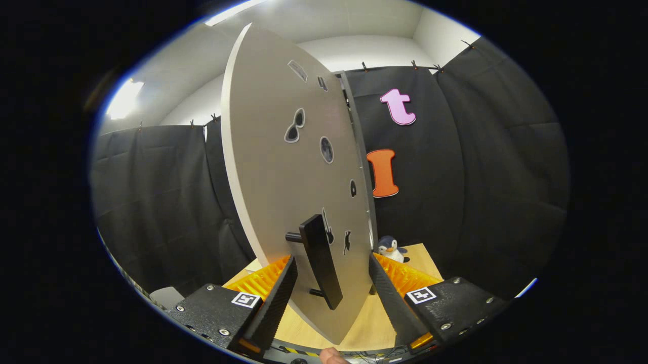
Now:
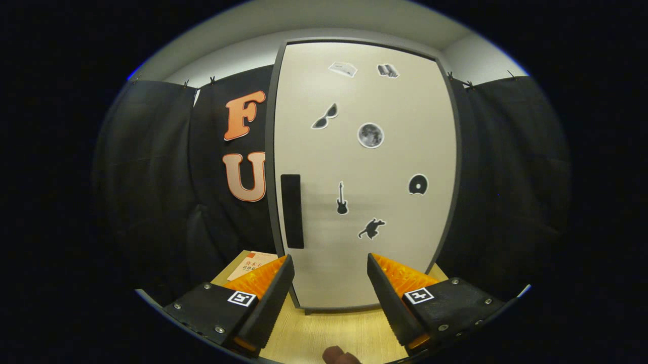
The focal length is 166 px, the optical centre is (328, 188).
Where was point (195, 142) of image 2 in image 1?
[214, 170]
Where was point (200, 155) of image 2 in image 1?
[220, 179]
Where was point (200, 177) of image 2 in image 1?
[223, 197]
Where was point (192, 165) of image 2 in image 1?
[215, 188]
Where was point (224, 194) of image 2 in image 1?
hidden
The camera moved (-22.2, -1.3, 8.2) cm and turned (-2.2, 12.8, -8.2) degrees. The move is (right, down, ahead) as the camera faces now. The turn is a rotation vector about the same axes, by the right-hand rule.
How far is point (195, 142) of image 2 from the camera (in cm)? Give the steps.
In image 1: (214, 170)
Lens distortion: too large to triangulate
Depth by eye ≈ 70.3 cm
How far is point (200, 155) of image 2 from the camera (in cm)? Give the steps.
In image 1: (220, 179)
Lens distortion: too large to triangulate
Depth by eye ≈ 71.8 cm
